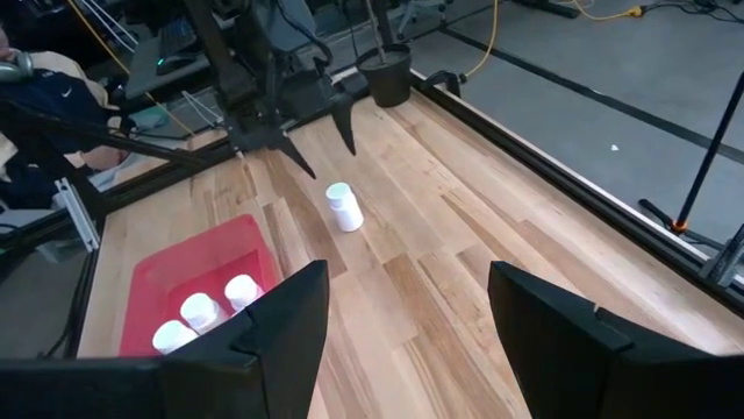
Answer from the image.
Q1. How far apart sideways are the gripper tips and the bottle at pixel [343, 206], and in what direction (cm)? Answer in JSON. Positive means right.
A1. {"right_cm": -6.2}

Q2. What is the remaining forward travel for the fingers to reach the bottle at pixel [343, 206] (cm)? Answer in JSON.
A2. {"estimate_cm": 41.9}

